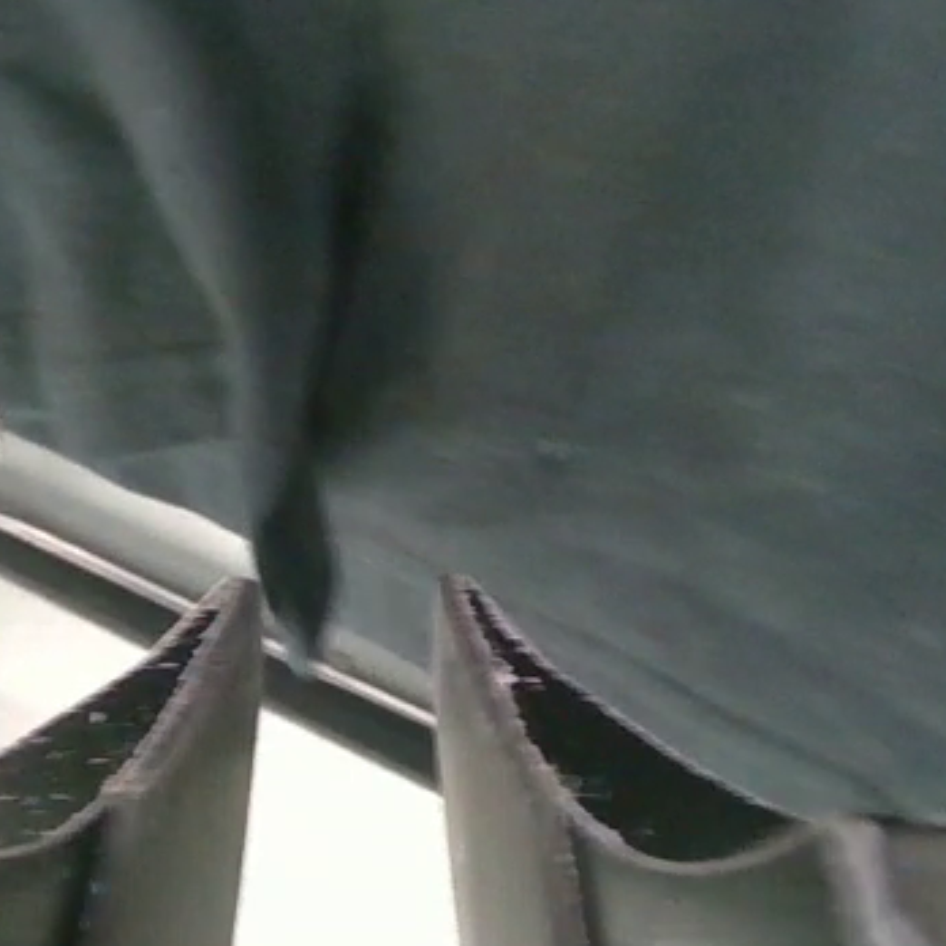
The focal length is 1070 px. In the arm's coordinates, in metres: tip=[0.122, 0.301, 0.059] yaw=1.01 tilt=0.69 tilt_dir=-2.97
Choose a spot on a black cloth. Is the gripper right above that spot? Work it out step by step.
Black cloth: at (702, 197)
Where the gripper would land: (470, 487)
Offset right in the picture ≈ 0.034 m
Offset up in the picture ≈ 0.052 m
Picture right, in the arm's axes = (cos(yaw), sin(yaw)) = (cos(1.01), sin(1.01)) = (0.532, 0.847)
Picture up, in the arm's axes = (-sin(yaw), cos(yaw)) = (-0.847, 0.532)
Move = offset right * picture right + offset up * picture up = 0.034 * (0.532, 0.847) + 0.052 * (-0.847, 0.532) = (-0.026, 0.056) m
Target = tip + move = (0.122, 0.301) + (-0.026, 0.056) = (0.096, 0.357) m
Length of the move = sqrt((-0.026)^2 + 0.056^2) = 0.062 m
Lined up (within 0.02 m)? 0.062 >= 0.02, so no
